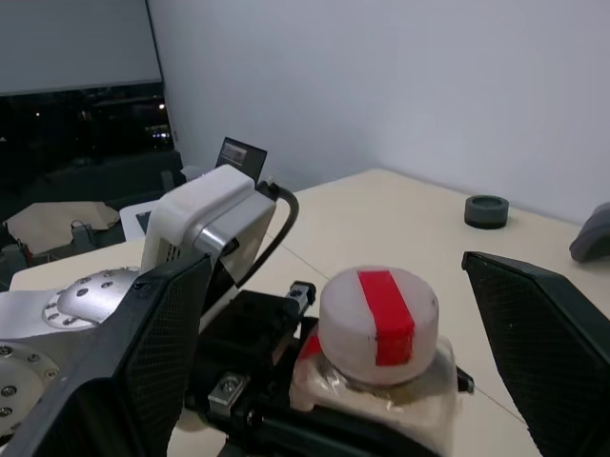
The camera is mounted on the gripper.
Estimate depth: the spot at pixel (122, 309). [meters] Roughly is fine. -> 0.07 meters.
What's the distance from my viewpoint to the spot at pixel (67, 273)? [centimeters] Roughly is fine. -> 55 centimeters.
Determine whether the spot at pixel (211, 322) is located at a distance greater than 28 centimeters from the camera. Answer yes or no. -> No.
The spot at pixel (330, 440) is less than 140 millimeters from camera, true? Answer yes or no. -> Yes.
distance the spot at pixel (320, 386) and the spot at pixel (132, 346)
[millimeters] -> 71 millimeters.
